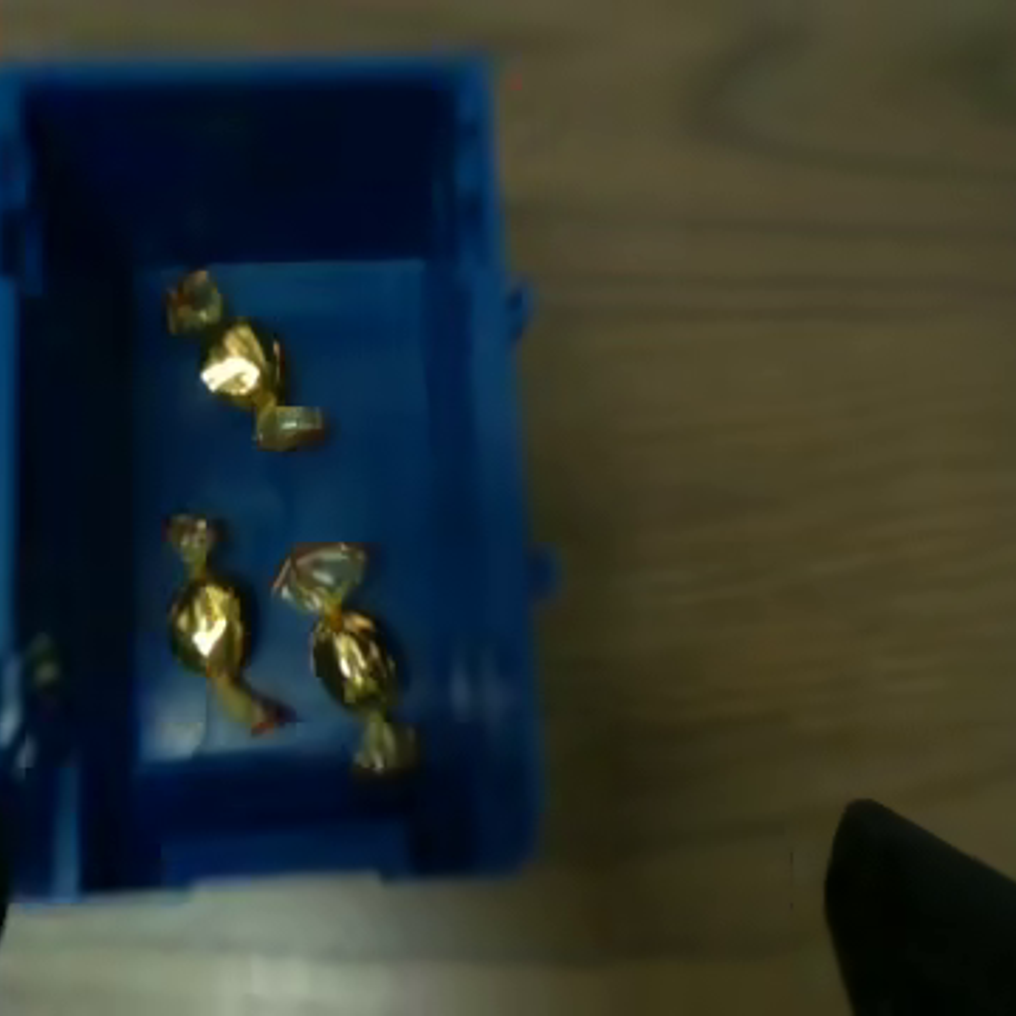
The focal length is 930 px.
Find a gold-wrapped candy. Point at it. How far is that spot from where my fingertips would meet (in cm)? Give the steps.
Where the fingertips would meet: pixel (429, 801), depth ~ 9.9 cm
Gold-wrapped candy: pixel (241, 348), depth ~ 23.9 cm
Ahead = object depth - fingertip depth = 23.9 - 9.9 = 14.0 cm
Right of the fingertips ~ -4.8 cm
Down from the fingertips ~ -7.4 cm
Total distance = sqrt(ahead**2 + right**2 + down**2) = sqrt(14.0**2 + (-4.8)**2 + (-7.4)**2) = 16.5 cm
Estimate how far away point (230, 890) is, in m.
0.232
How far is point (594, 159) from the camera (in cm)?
27.8
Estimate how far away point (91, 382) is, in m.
0.213
